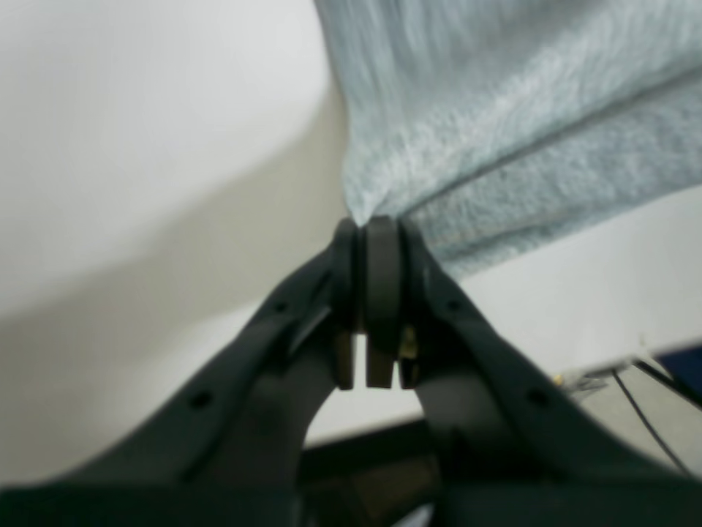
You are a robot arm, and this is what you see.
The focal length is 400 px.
### Is it the spot at pixel (149, 369) or the spot at pixel (304, 305) that's closer to the camera? Return JSON.
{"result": "spot at pixel (304, 305)"}

### camera to the spot at pixel (519, 389) distance pls
(Unit: m) Return JSON.
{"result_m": 0.063}

### Given 0.1 metres, is the spot at pixel (598, 140) nearer the camera than that? Return JSON.
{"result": false}

